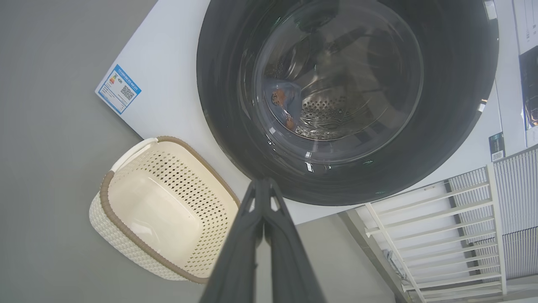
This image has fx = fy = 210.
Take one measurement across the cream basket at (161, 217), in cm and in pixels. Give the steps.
True span: about 23.5 cm
Opposite edges: (138, 264), (194, 151)
Span in the image = sqrt((194 - 138)^2 + (264 - 151)^2) = 126 px
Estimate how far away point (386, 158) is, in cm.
37.5
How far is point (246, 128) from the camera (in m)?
0.402
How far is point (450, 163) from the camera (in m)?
0.391
